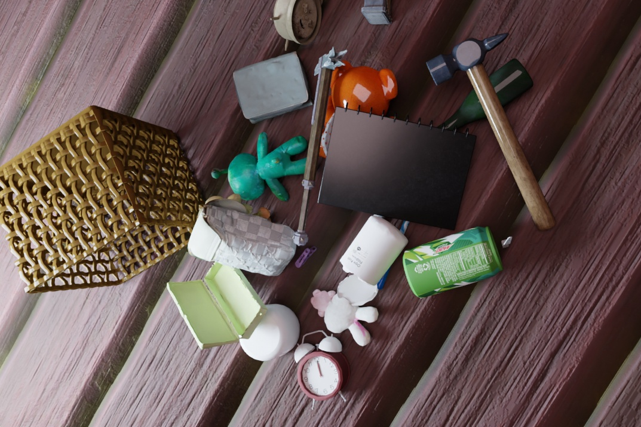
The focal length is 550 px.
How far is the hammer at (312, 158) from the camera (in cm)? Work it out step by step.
Edge pixels: (333, 48), (293, 241)
Real size across the view ≈ 32.8 cm
Size in pixels = sqrt((333 - 293)^2 + (241 - 48)^2) = 197 px
Distance from the camera = focal length * real size / size in pixels = 550 * 32.8 / 197 = 91.6 cm
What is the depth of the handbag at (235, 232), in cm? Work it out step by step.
Edge pixels: (195, 221), (294, 254)
Real size across the view ≈ 18.1 cm
Size in pixels = sqrt((294 - 195)^2 + (254 - 221)^2) = 104 px
Distance from the camera = focal length * real size / size in pixels = 550 * 18.1 / 104 = 95.7 cm
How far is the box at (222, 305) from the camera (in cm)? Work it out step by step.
Edge pixels: (212, 264), (249, 337)
Real size across the view ≈ 14.3 cm
Size in pixels = sqrt((249 - 212)^2 + (337 - 264)^2) = 82 px
Distance from the camera = focal length * real size / size in pixels = 550 * 14.3 / 82 = 95.9 cm
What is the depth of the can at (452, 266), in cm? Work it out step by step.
Edge pixels: (406, 278), (497, 248)
Real size across the view ≈ 15.3 cm
Size in pixels = sqrt((497 - 406)^2 + (278 - 248)^2) = 96 px
Distance from the camera = focal length * real size / size in pixels = 550 * 15.3 / 96 = 87.7 cm
